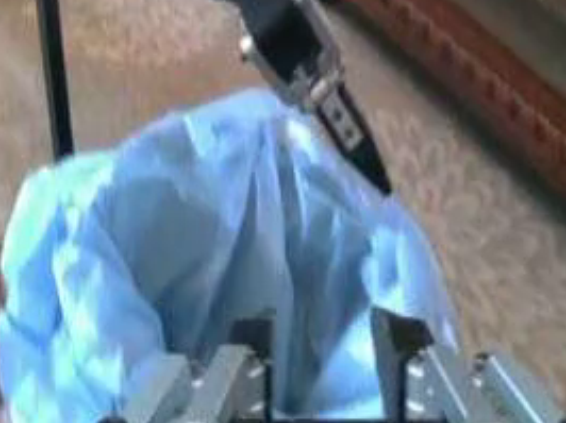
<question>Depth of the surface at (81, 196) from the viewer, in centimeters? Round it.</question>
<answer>Approx. 40 cm</answer>
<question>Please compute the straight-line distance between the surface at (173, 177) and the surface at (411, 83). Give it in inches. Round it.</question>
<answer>Approx. 30 in</answer>
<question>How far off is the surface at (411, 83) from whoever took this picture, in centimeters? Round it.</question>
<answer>Approx. 114 cm</answer>
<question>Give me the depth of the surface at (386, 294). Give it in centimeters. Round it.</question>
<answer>Approx. 44 cm</answer>
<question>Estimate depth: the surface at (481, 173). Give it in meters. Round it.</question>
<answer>Approx. 1.04 m</answer>
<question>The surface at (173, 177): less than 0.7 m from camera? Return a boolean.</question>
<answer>True</answer>
